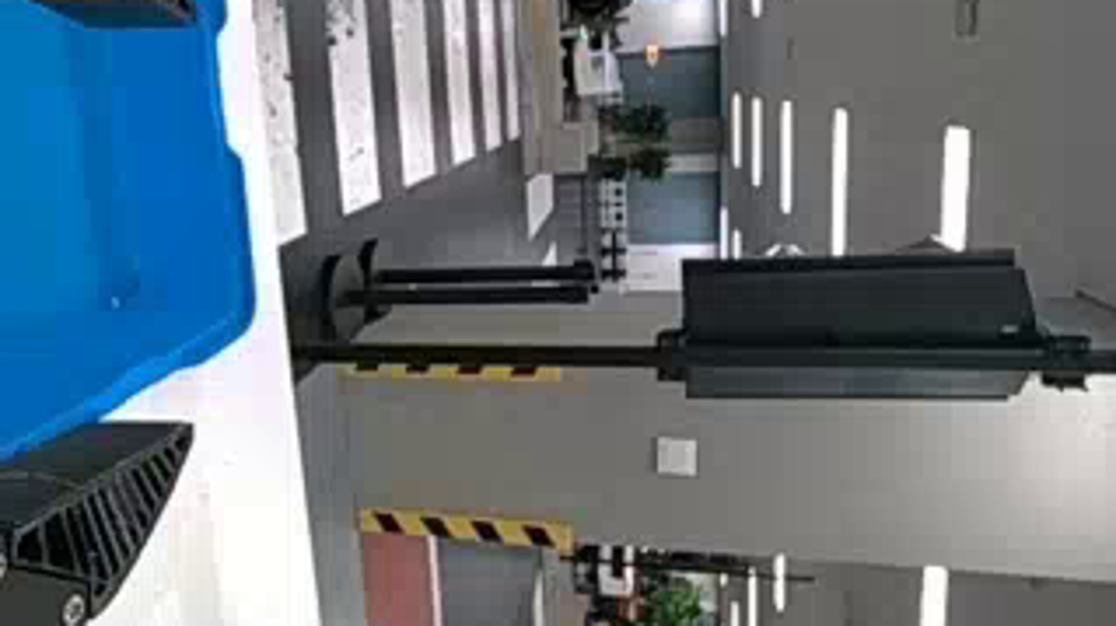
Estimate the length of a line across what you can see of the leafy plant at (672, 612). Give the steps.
Physical span ≈ 67.2 cm
Endpoints: (645, 612), (701, 612)
Apparent span = 701 − 645 = 56 px
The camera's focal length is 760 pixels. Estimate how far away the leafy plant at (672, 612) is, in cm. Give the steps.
Distance = focal length × physical span ÷ apparent span = 760 × 67.2 ÷ 56 = 912.0 cm
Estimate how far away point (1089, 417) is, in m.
2.176
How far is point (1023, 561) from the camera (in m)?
2.292
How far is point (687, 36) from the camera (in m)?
11.061
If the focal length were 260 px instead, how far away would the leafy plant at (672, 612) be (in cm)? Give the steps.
Distance = focal length × physical span ÷ apparent span = 260 × 67.2 ÷ 56 = 312.0 cm
